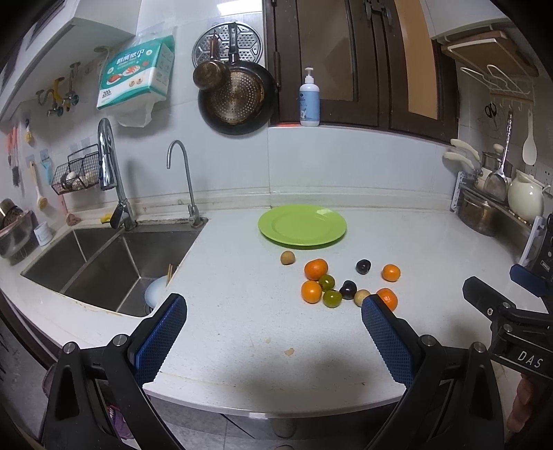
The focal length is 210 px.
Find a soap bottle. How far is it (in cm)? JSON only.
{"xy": [310, 105], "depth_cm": 52.1}
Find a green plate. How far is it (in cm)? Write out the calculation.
Position in the image: (304, 225)
Edges: (258, 225), (346, 225)
Size in pixels = 346 - 258 = 88 px
Actual size: about 21.6 cm
Depth = focal length * actual size / size in pixels = 210 * 21.6 / 88 = 51.5 cm
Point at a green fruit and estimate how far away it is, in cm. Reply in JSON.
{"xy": [331, 297], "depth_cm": 30.0}
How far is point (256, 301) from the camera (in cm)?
32.6
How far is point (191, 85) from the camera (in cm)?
48.4
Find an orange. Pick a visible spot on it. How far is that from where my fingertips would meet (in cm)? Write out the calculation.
Where the fingertips would meet: pixel (273, 290), depth: about 13.1 cm
Orange: pixel (315, 268), depth: about 34.8 cm
Ahead = object depth - fingertip depth = 34.8 - 13.1 = 21.7 cm
Right of the fingertips: about 7.0 cm
Down from the fingertips: about 2.0 cm
Total distance = sqrt(ahead^2 + right^2 + down^2) = sqrt(21.7^2 + 7.0^2 + 2.0^2) = 22.9 cm
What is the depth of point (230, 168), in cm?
61.9
